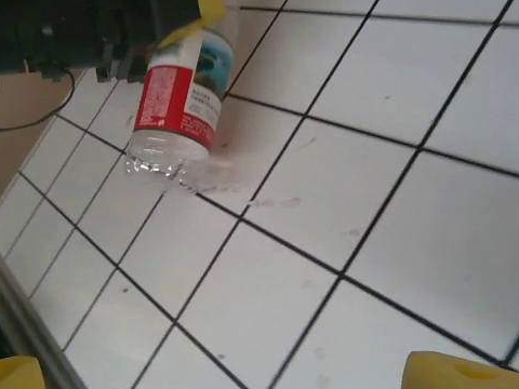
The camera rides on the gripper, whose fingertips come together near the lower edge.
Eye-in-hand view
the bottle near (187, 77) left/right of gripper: left
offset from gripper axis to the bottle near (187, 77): 22 mm to the left, 25 mm up
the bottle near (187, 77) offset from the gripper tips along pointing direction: 266 mm
